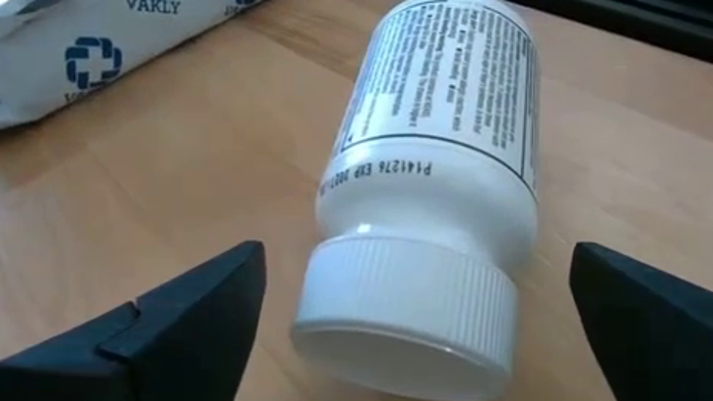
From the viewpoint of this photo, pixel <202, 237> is 16 cm away.
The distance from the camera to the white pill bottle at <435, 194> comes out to 9 cm.
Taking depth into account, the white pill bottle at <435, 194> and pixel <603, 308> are 4 cm apart.
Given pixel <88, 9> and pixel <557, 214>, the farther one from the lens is pixel <88, 9>.
